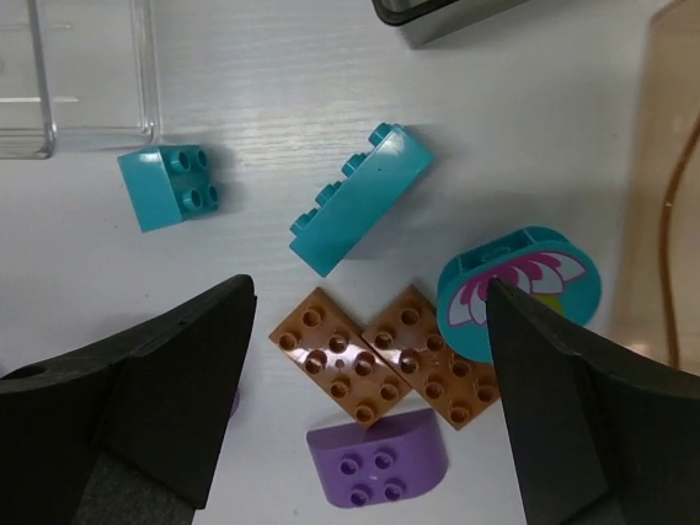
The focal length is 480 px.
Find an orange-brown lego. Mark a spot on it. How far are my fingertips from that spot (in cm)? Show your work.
Where the fingertips would meet: pixel (368, 288), depth: about 14.9 cm
Orange-brown lego: pixel (318, 337), depth: about 21.8 cm
Forward = object depth - fingertip depth = 21.8 - 14.9 = 6.9 cm
Right of the fingertips: about -2.6 cm
Down from the fingertips: about 3.1 cm
Straight-line distance = sqrt(forward^2 + right^2 + down^2) = sqrt(6.9^2 + (-2.6)^2 + 3.1^2) = 8.0 cm
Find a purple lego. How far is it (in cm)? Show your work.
Pixel: (391, 462)
Opposite edges: (318, 473), (444, 448)
Apparent span = sqrt((444 - 318)^2 + (473 - 448)^2) = 128 px
True span: about 5.9 cm
Distance = focal length * true span / apparent span = 480 * 5.9 / 128 = 22.1 cm
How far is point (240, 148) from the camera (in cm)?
21.5
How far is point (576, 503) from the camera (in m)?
0.079
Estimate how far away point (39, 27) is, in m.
0.158
